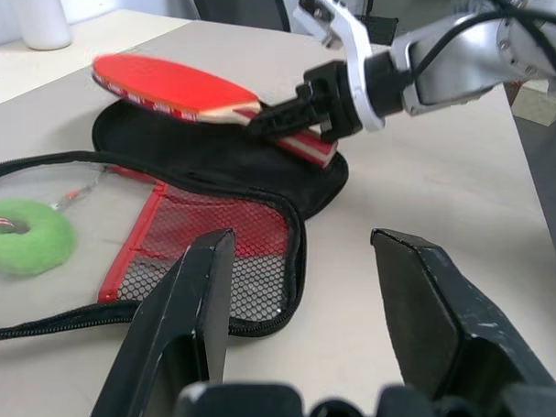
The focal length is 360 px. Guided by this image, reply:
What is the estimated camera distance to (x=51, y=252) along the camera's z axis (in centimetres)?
24.3

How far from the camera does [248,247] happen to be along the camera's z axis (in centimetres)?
25.6

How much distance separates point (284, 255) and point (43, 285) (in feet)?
0.522

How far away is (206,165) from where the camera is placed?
32.8 centimetres

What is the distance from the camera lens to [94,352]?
0.200 metres

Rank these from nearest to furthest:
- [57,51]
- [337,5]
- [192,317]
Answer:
1. [192,317]
2. [337,5]
3. [57,51]

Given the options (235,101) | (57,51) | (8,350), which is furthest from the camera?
(57,51)

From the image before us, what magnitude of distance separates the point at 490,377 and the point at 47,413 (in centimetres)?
20.2

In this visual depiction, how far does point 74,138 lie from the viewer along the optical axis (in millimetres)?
373

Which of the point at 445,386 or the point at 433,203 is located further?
the point at 433,203

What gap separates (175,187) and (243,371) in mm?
155

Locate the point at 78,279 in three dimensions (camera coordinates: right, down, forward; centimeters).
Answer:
(-13.3, 4.8, 23.7)

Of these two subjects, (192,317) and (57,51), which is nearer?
(192,317)

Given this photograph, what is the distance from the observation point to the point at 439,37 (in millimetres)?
238

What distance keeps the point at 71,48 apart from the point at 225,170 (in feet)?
1.613

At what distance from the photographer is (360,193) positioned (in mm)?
318

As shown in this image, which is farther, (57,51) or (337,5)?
(57,51)

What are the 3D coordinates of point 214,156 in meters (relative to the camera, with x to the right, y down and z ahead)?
(-0.059, -0.049, 0.338)

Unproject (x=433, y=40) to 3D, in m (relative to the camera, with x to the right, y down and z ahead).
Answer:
(0.104, -0.112, 0.241)

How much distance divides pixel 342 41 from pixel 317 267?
0.170 meters

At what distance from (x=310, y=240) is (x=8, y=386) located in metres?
0.198

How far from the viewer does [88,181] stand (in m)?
0.318

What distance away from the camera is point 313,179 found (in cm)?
32.1
